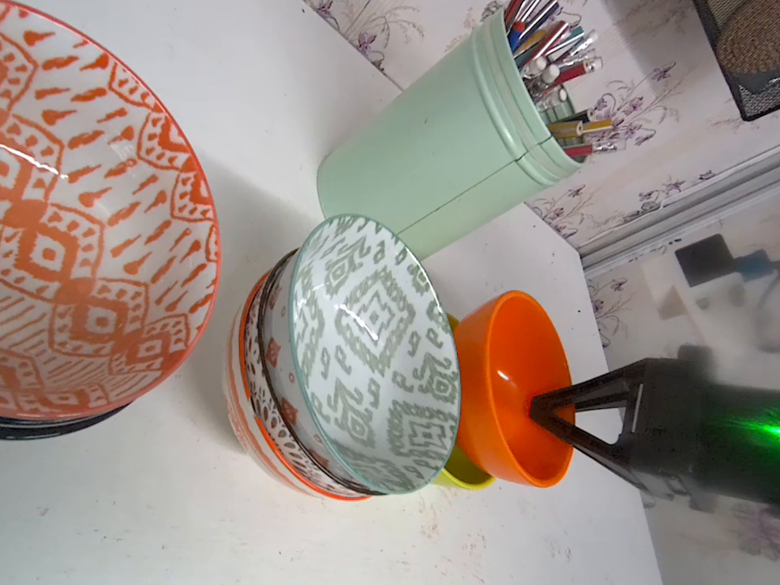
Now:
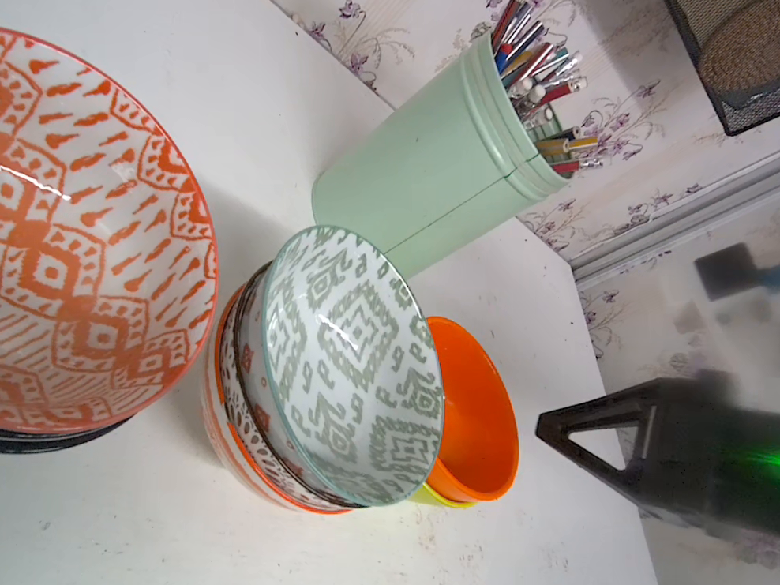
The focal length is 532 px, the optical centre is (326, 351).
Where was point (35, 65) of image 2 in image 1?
[29, 37]
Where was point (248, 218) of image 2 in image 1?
[252, 200]
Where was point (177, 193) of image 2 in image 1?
[178, 172]
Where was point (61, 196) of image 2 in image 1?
[58, 174]
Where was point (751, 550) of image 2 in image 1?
[755, 542]
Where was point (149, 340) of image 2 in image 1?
[148, 325]
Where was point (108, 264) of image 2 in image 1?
[107, 245]
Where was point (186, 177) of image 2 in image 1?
[187, 156]
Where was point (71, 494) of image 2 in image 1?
[70, 480]
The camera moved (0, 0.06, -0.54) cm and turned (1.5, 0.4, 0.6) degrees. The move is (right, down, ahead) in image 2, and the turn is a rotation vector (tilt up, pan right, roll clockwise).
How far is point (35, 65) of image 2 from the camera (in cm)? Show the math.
In image 1: (29, 37)
Lens distortion: small, but non-square pixels can throw off triangulation
Estimated depth ≈ 17.2 cm
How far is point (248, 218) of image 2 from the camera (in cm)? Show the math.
In image 1: (252, 200)
Lens distortion: small, but non-square pixels can throw off triangulation
Estimated depth ≈ 35.3 cm
